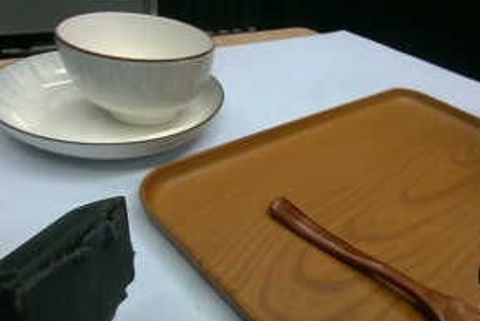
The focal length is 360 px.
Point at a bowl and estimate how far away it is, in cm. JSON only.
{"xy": [110, 42], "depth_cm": 30.3}
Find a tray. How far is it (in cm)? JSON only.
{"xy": [396, 168], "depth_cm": 31.6}
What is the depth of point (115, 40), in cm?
30.6
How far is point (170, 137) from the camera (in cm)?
25.6
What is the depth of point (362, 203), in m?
0.270
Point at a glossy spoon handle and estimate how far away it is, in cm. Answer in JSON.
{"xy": [291, 217], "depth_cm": 23.6}
